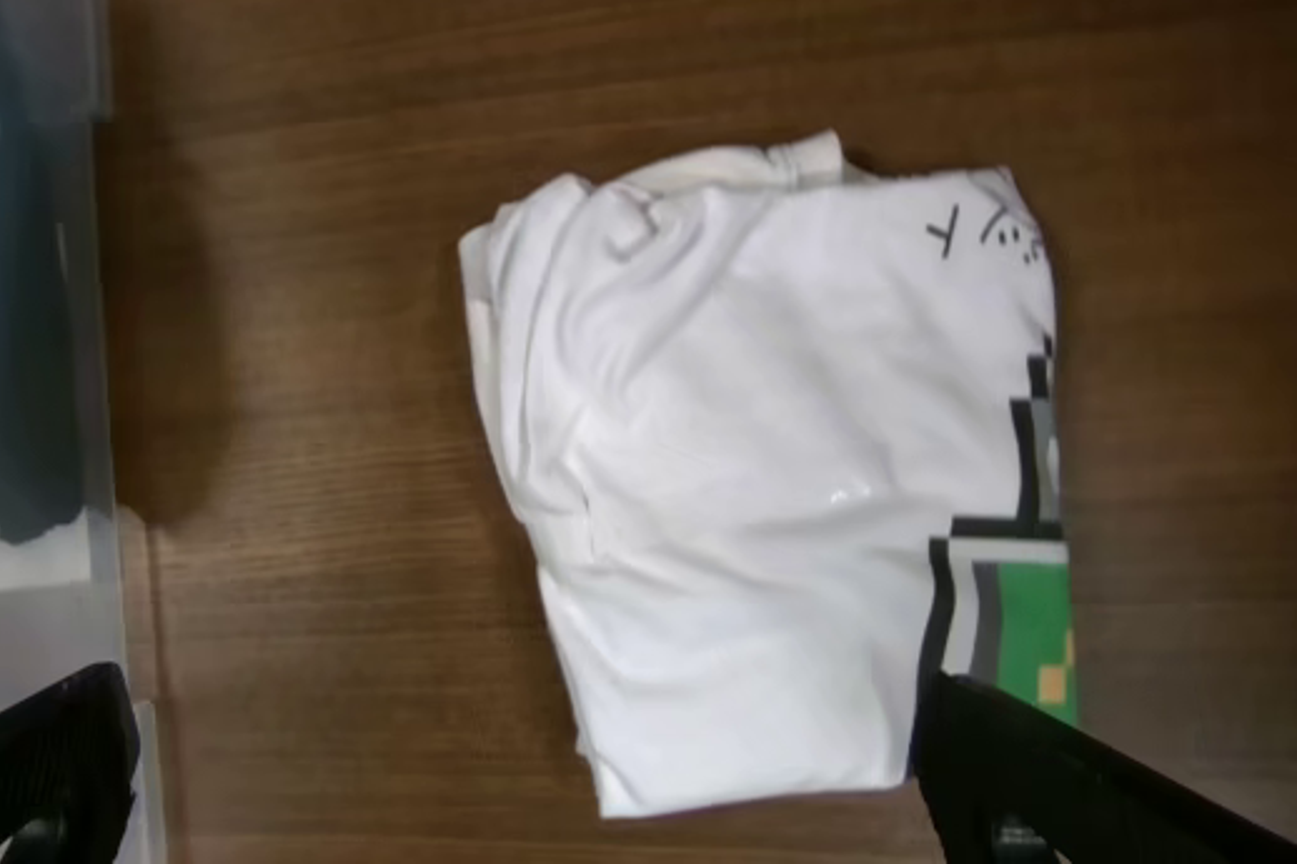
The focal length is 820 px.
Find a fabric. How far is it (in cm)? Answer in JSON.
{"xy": [759, 314], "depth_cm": 22.1}
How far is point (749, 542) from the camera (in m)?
0.21
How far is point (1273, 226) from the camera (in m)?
0.24
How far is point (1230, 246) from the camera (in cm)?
23.8
